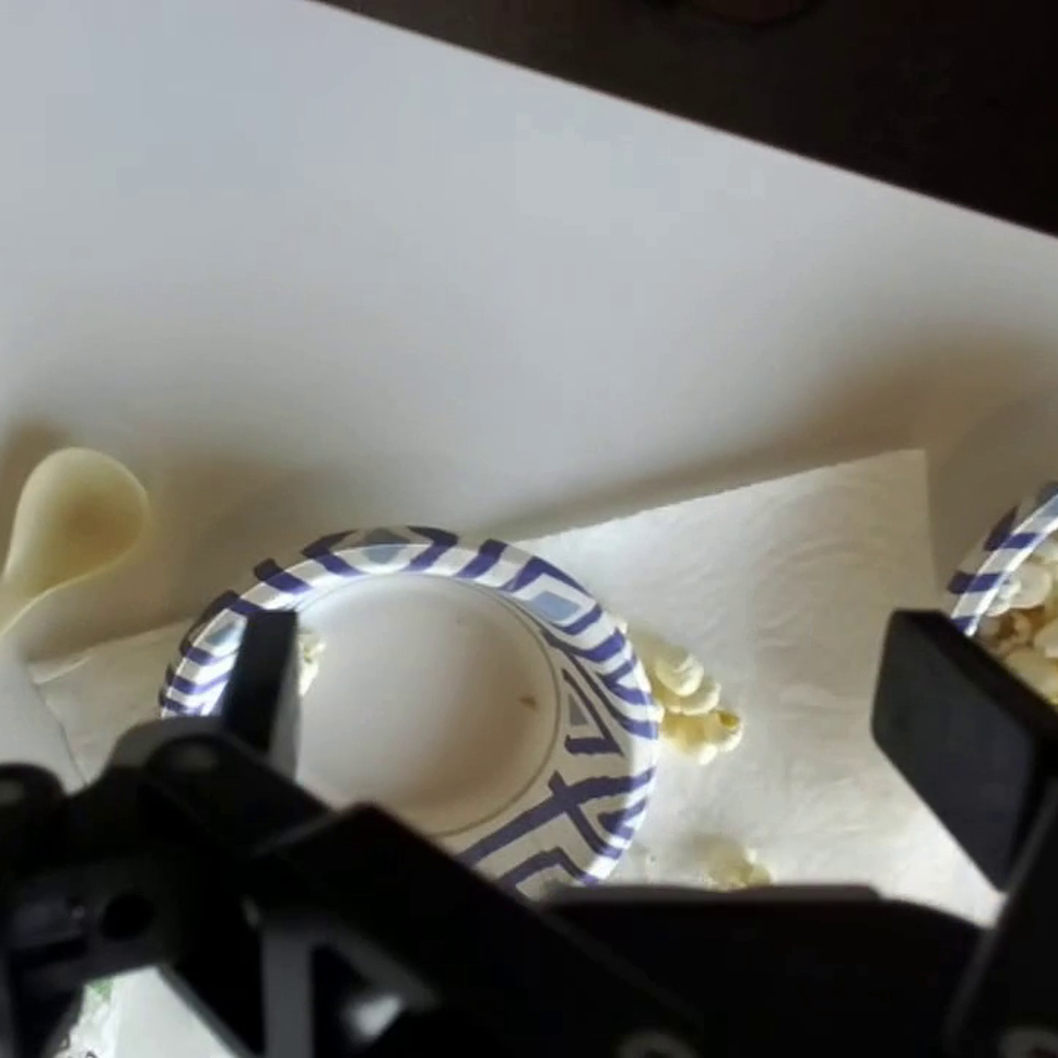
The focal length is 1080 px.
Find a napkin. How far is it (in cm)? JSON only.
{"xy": [763, 570], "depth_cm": 32.8}
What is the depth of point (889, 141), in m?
0.967
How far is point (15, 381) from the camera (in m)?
0.313
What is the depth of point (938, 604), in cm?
32.8
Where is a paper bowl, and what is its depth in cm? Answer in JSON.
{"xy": [482, 717], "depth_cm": 35.2}
